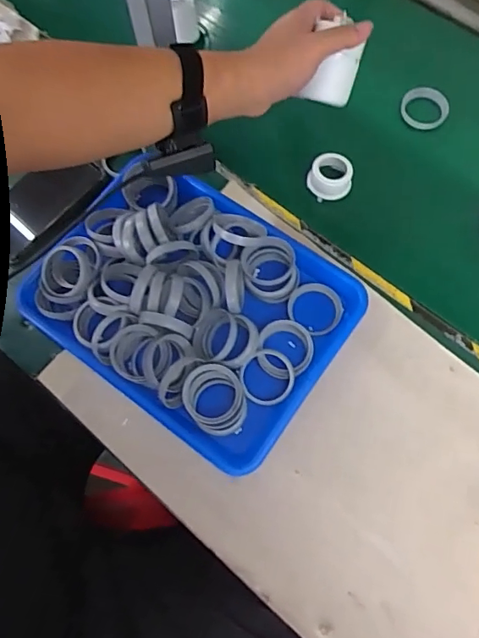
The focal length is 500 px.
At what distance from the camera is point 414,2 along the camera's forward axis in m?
0.76

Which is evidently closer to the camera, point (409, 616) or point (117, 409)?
point (409, 616)

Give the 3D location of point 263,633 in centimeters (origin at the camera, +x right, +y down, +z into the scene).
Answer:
(2.5, 33.0, 52.0)

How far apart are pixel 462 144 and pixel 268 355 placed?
0.38 metres

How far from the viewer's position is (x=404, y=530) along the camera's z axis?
1.629ft

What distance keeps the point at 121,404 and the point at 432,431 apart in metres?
0.34

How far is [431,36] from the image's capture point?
736mm

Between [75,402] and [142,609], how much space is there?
0.23 metres

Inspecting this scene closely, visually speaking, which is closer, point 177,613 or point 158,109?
point 158,109

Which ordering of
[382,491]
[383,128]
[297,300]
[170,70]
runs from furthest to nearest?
[383,128]
[297,300]
[382,491]
[170,70]

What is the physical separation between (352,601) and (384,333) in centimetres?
27.2

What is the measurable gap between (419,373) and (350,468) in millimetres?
128

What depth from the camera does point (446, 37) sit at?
2.402ft

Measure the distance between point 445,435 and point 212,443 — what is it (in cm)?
24.6

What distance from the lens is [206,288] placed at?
21.80 inches

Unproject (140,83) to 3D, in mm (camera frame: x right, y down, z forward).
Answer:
(-84, -200, 421)

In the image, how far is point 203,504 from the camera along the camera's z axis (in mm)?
512

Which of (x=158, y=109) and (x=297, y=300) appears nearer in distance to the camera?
(x=158, y=109)

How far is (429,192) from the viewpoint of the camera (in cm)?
63.5

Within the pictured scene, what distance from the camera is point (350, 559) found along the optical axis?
1.602 feet

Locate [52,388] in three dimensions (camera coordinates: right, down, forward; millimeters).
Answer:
(-208, 78, 551)

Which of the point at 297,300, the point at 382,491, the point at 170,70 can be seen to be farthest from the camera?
the point at 297,300

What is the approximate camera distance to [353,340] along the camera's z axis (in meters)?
0.55
